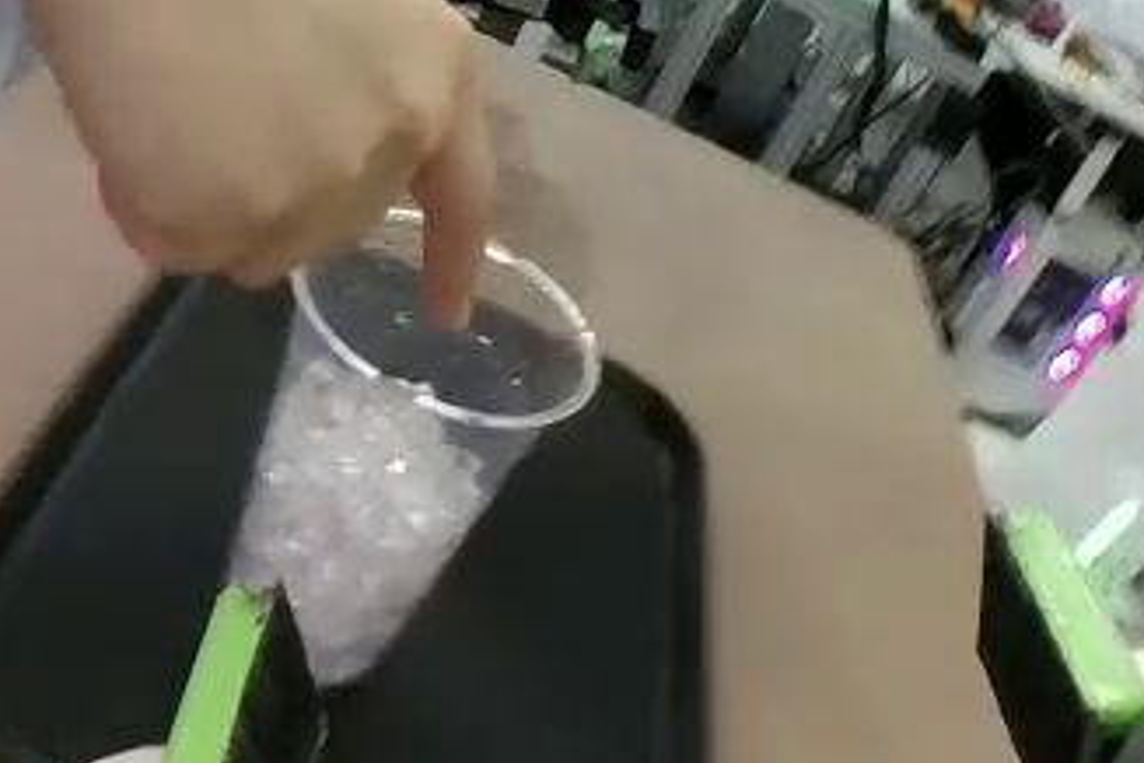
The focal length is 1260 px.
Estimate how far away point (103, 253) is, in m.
0.528
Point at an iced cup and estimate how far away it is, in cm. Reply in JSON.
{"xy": [404, 418], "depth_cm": 32.0}
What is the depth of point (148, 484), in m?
0.435
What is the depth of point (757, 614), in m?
0.539
